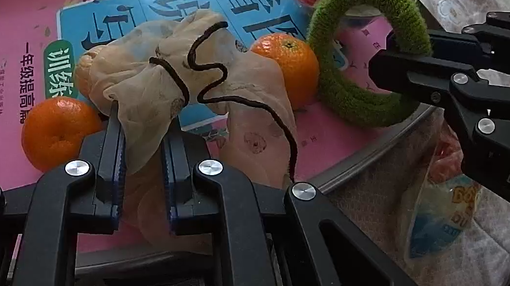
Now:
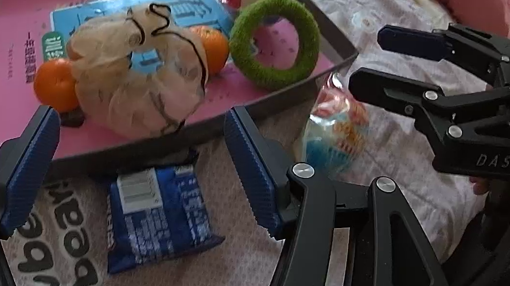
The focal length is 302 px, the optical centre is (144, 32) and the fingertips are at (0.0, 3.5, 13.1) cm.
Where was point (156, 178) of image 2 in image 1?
out of view
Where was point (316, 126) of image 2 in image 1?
[432, 194]
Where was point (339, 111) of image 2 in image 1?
[460, 169]
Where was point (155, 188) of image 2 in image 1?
out of view
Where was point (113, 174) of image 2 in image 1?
out of view
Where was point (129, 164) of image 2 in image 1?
[167, 273]
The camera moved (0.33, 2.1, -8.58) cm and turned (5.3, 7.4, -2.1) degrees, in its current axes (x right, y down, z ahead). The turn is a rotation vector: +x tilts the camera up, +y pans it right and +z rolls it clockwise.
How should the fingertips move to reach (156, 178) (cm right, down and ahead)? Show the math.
Same point in image 1: out of view, so can't triangulate
Depth ≈ 15.2 cm
Right of the camera ≈ 0.6 cm
Down from the camera ≈ 8.1 cm
From the fingertips = (right, down, depth) - fingertips = (0.6, 8.1, 15.2) - (0.0, 3.5, 13.1) = (0.6, 4.6, 2.1) cm
Between the fingers? no
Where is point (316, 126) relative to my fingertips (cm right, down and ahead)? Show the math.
Same point in image 1: (432, 194)
Lens distortion: too large to triangulate
Depth ≈ 16.4 cm
Right of the camera ≈ 11.0 cm
Down from the camera ≈ 6.0 cm
From the fingertips = (right, down, depth) - fingertips = (11.0, 6.0, 16.4) - (0.0, 3.5, 13.1) = (11.0, 2.5, 3.3) cm
Between the fingers? no
